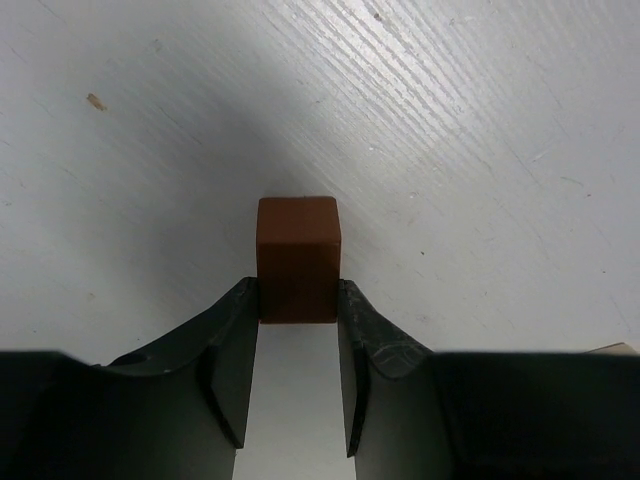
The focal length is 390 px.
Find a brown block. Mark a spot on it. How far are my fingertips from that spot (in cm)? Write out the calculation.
Where the fingertips would meet: at (298, 288), depth: about 14.9 cm
Brown block: at (298, 237), depth: about 13.8 cm
Forward = object depth - fingertip depth = 13.8 - 14.9 = -1.1 cm
Right of the fingertips: about 0.0 cm
Down from the fingertips: about -1.9 cm
Total distance = sqrt(forward^2 + right^2 + down^2) = sqrt((-1.1)^2 + 0.0^2 + (-1.9)^2) = 2.2 cm
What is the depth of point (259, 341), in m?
0.180
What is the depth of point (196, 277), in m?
0.165
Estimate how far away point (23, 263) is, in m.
0.159
